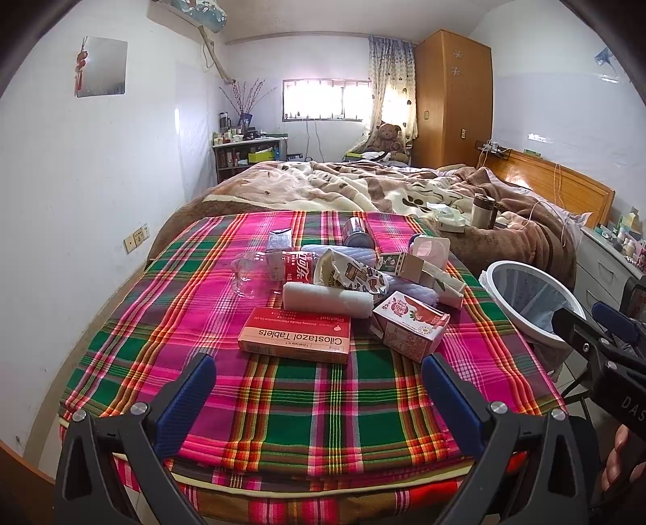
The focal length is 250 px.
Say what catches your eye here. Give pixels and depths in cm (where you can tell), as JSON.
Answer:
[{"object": "clear Coca-Cola bottle", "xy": [279, 269]}, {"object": "red-and-white juice carton", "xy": [410, 325], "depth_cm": 22.7}, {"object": "rolled white towel", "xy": [327, 301], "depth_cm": 26.6}, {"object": "red Cilostazol tablet box", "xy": [295, 335], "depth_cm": 24.1}, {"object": "metal can", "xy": [357, 234], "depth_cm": 37.8}, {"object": "plaid cloth", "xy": [307, 404], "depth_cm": 19.4}]

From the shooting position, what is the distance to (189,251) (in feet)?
1.401

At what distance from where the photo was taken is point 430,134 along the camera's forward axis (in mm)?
1938

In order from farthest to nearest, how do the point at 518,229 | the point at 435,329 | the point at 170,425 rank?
the point at 518,229 > the point at 435,329 > the point at 170,425

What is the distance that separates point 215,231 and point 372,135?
8.039 feet

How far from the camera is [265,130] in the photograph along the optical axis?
2362 mm

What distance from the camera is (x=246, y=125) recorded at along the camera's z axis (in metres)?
2.236

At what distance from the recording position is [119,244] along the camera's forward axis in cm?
103.6

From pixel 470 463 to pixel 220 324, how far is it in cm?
30.0

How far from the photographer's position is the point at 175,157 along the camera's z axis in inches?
57.45

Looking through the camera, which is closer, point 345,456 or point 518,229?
point 345,456

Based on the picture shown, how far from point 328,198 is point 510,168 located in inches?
65.79

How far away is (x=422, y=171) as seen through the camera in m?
1.642

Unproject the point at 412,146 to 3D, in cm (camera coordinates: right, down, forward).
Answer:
(103.9, -155.4, 236.9)

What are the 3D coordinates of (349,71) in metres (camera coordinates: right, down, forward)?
(0.316, -2.339, 1.978)

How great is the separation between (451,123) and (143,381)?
97.04 inches

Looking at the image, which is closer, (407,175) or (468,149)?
(407,175)

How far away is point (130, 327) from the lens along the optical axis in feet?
0.850
